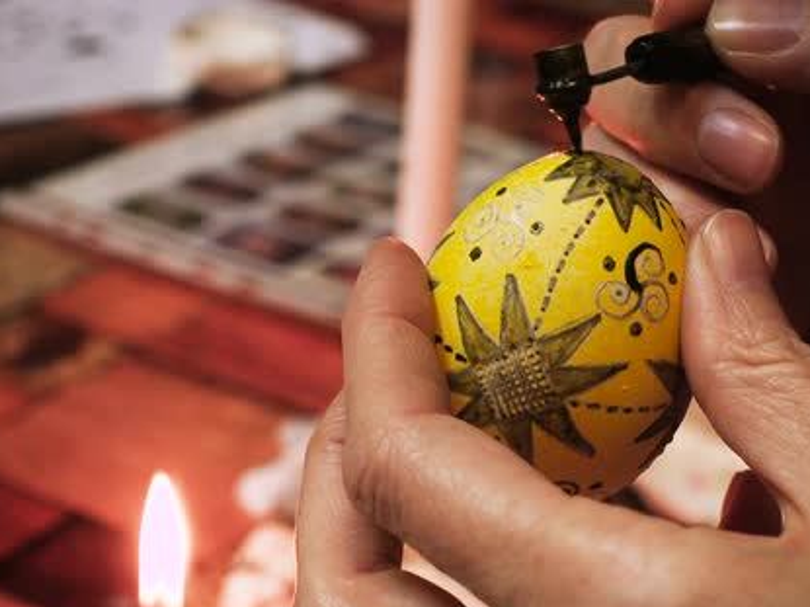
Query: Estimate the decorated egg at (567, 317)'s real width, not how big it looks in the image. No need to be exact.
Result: 4 cm wide.
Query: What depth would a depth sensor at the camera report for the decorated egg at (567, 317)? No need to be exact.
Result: Maybe 25 cm.
